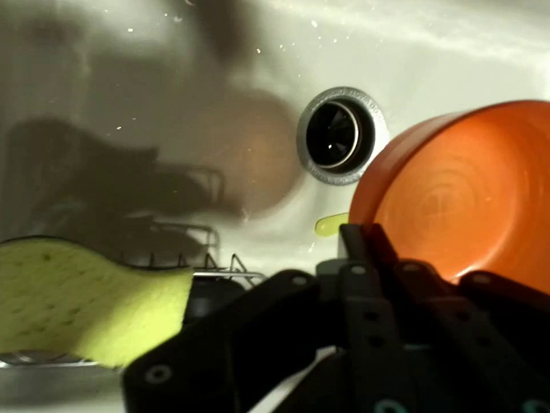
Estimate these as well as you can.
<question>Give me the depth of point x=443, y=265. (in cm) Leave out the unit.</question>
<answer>22.3</answer>
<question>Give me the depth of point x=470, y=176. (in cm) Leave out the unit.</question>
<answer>21.0</answer>
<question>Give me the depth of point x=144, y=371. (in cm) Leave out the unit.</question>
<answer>8.6</answer>
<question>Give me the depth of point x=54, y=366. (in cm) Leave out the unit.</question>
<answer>28.3</answer>
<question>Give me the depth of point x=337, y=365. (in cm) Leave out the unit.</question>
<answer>9.0</answer>
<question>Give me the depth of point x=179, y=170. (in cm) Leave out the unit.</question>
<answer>43.0</answer>
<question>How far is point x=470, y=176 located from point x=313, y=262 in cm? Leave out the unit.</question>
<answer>30.3</answer>
